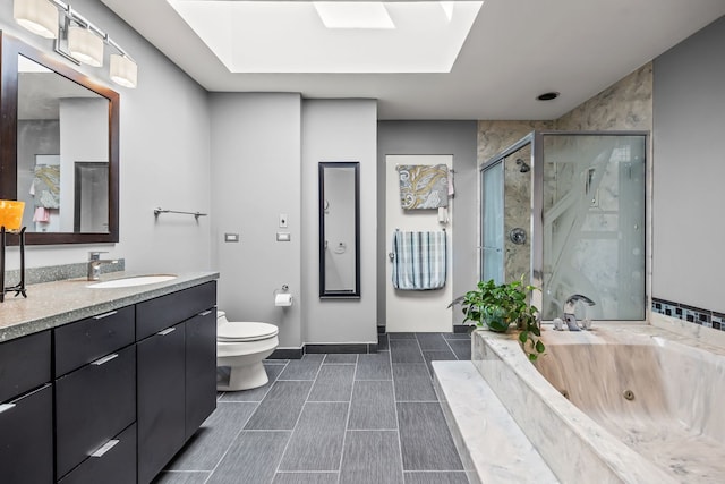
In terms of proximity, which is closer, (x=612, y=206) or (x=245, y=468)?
(x=245, y=468)

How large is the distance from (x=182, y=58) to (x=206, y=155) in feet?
2.62

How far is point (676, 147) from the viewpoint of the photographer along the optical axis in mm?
2256

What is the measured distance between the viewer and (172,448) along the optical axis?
1.61 metres

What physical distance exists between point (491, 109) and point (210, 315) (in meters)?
3.22

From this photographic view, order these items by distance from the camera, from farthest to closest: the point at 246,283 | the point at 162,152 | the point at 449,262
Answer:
1. the point at 449,262
2. the point at 246,283
3. the point at 162,152

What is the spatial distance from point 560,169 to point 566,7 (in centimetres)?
105

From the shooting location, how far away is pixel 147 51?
233 cm

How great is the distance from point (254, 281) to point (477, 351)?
1.96m

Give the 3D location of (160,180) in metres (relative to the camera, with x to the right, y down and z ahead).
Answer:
(-1.40, -0.42, 2.46)

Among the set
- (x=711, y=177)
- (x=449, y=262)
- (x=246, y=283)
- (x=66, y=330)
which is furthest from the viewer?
(x=449, y=262)

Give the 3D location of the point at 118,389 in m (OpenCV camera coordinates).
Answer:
(-0.87, 0.52, 1.26)

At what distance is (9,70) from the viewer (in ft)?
4.73

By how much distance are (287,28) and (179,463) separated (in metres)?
2.87

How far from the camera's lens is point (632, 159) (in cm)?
253

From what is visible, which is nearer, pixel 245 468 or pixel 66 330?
pixel 66 330

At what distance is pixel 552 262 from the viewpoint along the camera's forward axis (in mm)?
2582

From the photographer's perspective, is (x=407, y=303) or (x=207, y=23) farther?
(x=407, y=303)

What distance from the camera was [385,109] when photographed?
3.57 metres

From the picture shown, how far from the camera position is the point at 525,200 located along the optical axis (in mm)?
3135

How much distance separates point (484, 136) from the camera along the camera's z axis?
13.0 ft

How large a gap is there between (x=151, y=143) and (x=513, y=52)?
99.2 inches

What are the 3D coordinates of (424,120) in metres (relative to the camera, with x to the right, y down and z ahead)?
(0.69, -1.36, 3.96)
